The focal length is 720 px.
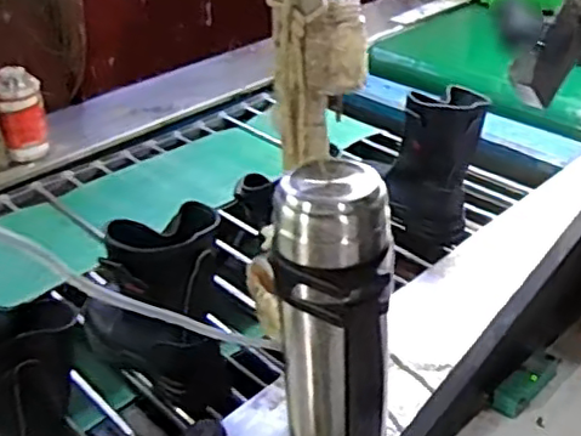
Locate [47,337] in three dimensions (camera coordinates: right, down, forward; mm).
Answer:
(-239, 117, 729)

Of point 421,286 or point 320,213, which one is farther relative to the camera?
point 421,286

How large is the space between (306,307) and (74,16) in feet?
3.686

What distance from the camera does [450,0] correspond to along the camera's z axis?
2265mm

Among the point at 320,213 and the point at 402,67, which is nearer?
the point at 320,213

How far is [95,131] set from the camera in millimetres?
1636

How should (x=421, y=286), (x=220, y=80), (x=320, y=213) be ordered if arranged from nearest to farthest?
1. (x=320, y=213)
2. (x=421, y=286)
3. (x=220, y=80)

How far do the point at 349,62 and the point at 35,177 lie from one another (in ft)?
3.024

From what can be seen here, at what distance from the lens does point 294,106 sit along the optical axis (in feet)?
2.366

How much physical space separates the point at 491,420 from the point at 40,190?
1022 millimetres

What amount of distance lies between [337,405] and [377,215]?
201mm

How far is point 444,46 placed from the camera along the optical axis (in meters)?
2.095

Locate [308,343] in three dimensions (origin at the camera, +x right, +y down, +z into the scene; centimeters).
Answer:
(1.8, 12.0, 69.8)

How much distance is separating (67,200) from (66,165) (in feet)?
0.323

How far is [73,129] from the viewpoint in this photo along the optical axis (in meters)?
1.612

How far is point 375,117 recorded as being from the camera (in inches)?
71.35

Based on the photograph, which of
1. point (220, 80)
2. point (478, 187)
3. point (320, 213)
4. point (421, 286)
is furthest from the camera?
point (220, 80)

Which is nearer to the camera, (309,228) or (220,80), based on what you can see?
(309,228)

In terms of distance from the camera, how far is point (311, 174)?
64.8 centimetres

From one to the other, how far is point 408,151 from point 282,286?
61.3cm

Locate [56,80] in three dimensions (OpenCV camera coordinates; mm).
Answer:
(-504, -298, 1577)

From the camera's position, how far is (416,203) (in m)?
1.228

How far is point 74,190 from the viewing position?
1425 millimetres
